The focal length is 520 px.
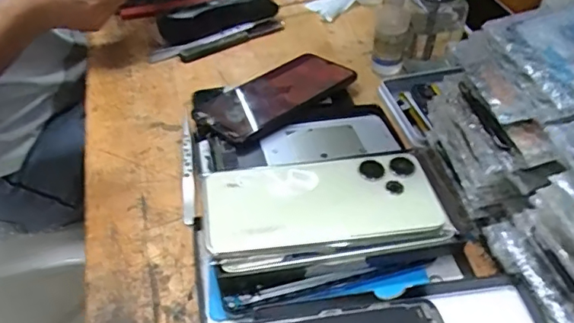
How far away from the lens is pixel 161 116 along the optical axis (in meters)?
0.51

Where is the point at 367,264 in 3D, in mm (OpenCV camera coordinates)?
(55, 71, 358)

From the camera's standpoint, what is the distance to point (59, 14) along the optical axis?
1.653 feet

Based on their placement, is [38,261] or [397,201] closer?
[397,201]

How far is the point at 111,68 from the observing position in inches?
22.29

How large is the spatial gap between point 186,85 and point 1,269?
1.385 feet

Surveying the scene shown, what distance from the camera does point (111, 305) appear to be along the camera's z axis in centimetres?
36.1

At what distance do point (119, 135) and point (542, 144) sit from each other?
14.01 inches

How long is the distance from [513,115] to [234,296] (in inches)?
8.35

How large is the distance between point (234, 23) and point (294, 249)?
12.98 inches

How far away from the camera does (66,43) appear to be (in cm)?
66.5

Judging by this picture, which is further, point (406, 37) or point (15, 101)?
point (15, 101)

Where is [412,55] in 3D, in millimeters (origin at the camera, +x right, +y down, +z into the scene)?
(129, -109, 537)

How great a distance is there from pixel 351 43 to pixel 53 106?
1.280 feet

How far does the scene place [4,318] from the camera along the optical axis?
111.0 centimetres

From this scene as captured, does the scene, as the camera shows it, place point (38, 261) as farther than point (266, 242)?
Yes

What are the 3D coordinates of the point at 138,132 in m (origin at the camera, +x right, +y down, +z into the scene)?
(-0.139, -0.027, 0.491)

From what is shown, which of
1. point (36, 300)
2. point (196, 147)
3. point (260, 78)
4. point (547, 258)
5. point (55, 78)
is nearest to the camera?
point (547, 258)

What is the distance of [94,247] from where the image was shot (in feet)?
1.30

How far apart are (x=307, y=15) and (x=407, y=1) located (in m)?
0.15

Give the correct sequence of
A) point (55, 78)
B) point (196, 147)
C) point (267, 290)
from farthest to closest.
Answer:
point (55, 78)
point (196, 147)
point (267, 290)

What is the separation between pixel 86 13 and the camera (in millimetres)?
510

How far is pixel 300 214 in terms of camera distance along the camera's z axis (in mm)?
372
